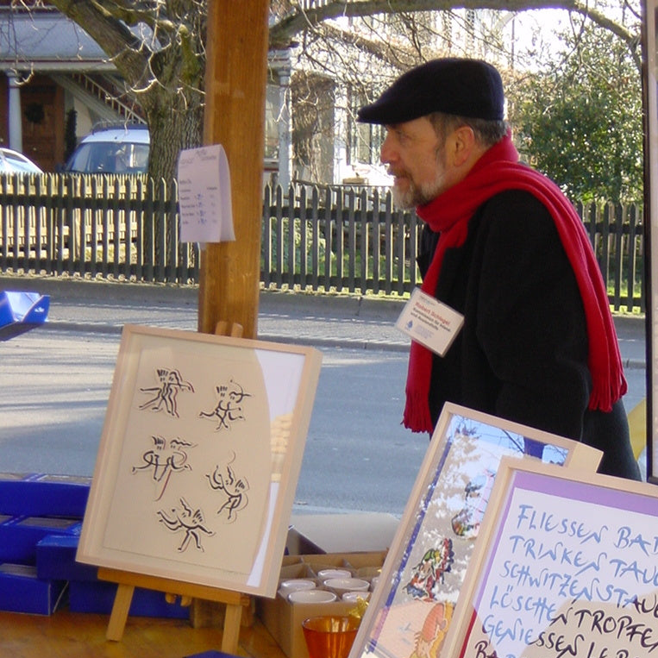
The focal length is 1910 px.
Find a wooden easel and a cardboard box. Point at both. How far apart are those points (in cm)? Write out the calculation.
Wooden easel: pixel (178, 588), depth ≈ 286.6 cm
Cardboard box: pixel (297, 613), depth ≈ 272.5 cm
Gap across the image ≈ 19.0 cm
Depth gap = 286.6 − 272.5 = 14.1 cm
Total distance = √(gap across the image² + depth gap²) = √(19.0² + 14.1²) = 23.7 cm
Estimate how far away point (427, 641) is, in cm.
226.3
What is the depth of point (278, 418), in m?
2.862
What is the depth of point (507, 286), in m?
2.906
